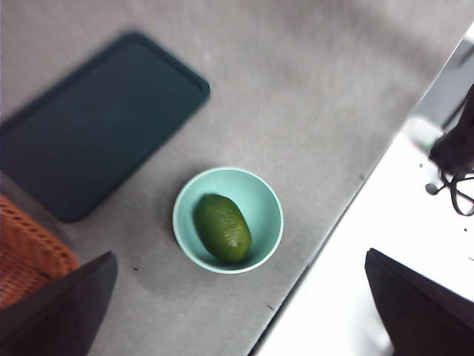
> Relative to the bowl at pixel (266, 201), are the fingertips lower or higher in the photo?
In the photo, the fingertips appear lower than the bowl at pixel (266, 201).
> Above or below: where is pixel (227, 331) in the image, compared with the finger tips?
In the image, pixel (227, 331) is below the finger tips.
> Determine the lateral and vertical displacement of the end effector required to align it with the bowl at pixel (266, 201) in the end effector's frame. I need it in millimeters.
The gripper should go 28 mm to the right and 93 mm down.
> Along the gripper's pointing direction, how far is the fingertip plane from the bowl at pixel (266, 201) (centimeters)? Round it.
Estimated 26 cm.
